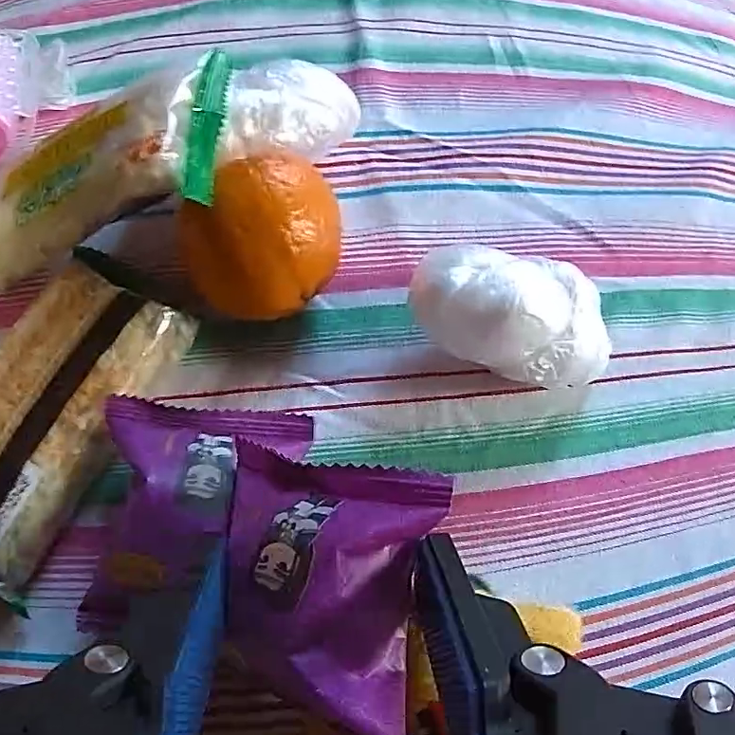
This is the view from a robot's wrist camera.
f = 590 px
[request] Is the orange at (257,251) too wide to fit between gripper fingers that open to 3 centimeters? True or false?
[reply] true
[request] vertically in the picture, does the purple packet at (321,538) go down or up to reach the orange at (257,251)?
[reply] up
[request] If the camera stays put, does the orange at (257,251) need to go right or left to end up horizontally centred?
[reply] right
